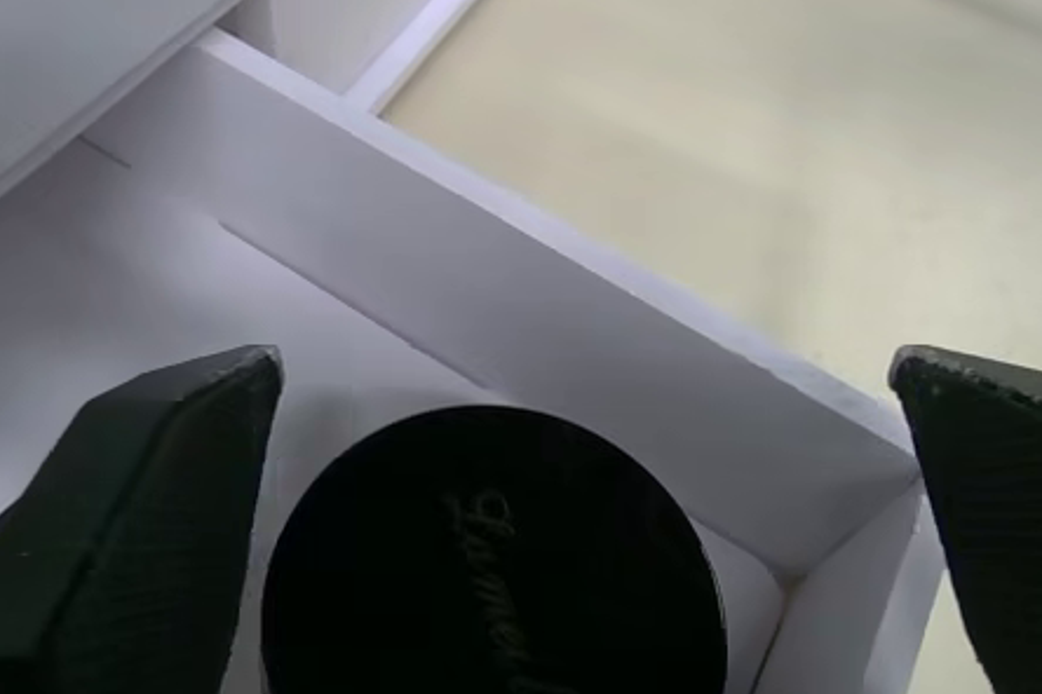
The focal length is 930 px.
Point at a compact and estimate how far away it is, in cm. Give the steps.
Position in the image: (491, 622)
Edges: (266, 637), (726, 637)
Span in pixels = 726 - 266 = 460 px
Physical span ~ 4.3 cm
Distance from the camera = focal length * physical span / span in pixels = 930 * 4.3 / 460 = 8.7 cm
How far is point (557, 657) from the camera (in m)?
0.084
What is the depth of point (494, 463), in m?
0.096
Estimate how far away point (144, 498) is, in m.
0.061
